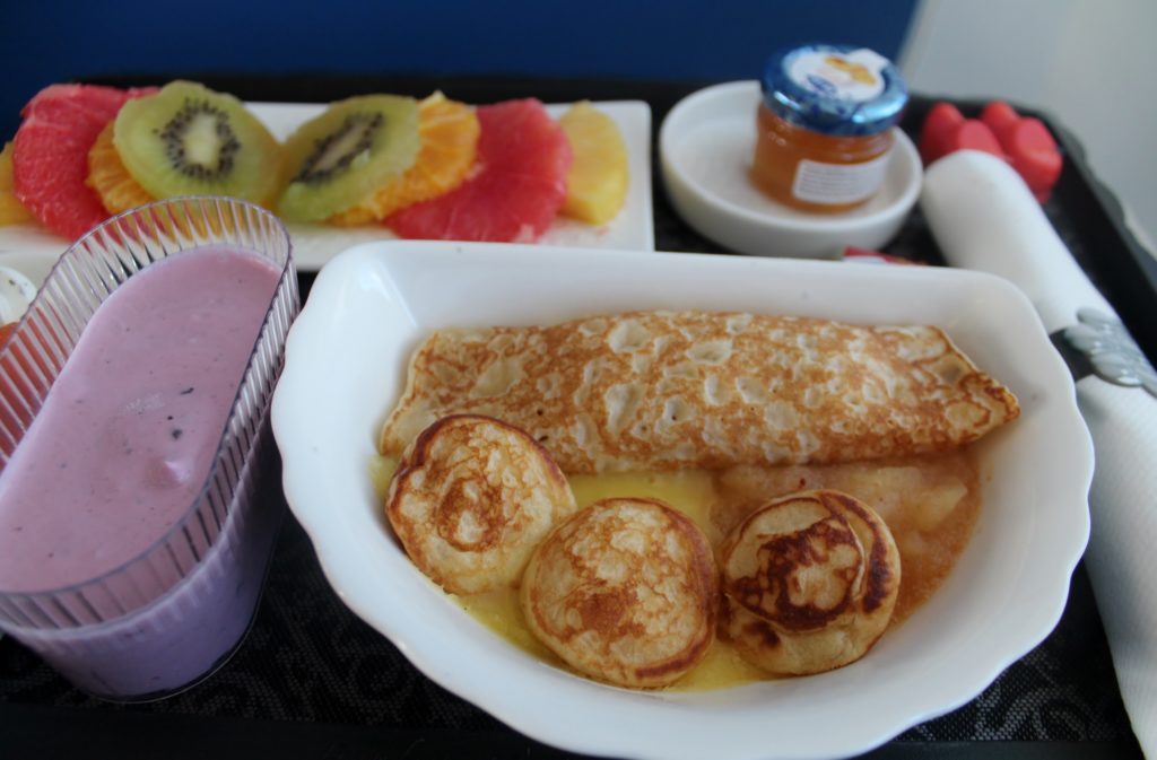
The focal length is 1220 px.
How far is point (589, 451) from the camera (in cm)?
28.0
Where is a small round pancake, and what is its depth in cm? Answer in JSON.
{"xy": [624, 594], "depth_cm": 25.0}
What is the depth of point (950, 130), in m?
0.389
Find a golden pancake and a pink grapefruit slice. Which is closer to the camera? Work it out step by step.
Golden pancake: pixel (704, 390), depth ≈ 28.3 cm
Pink grapefruit slice: pixel (499, 182), depth ≈ 35.5 cm
Compare the depths: 28.3 < 35.5
Closer to the camera: golden pancake
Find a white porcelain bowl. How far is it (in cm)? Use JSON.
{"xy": [751, 212], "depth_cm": 36.0}
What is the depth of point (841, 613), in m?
0.248
